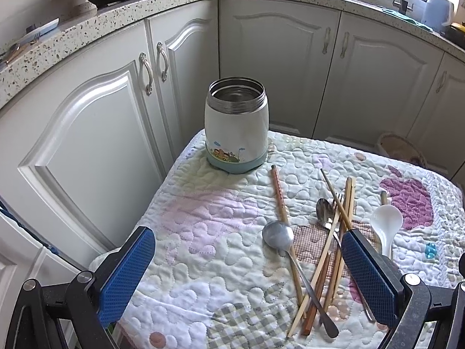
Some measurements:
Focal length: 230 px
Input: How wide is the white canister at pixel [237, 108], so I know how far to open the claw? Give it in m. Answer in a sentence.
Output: Side to side, the width of the white canister at pixel [237, 108] is about 0.094 meters.
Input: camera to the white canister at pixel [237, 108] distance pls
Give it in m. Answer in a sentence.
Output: Looking through the camera, the white canister at pixel [237, 108] is about 0.292 meters away.
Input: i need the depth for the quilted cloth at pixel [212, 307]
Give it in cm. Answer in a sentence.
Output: Seen from the camera, the quilted cloth at pixel [212, 307] lies at a depth of 23.0 centimeters.
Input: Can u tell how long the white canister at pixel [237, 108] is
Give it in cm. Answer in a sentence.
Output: The estimated length of the white canister at pixel [237, 108] is 15.2 centimeters.
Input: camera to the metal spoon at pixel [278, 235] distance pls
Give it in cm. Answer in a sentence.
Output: The metal spoon at pixel [278, 235] is at a depth of 29.2 centimeters.
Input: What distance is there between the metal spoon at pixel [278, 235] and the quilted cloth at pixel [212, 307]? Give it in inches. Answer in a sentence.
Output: The quilted cloth at pixel [212, 307] lies at a distance from the metal spoon at pixel [278, 235] of about 5.0 inches.
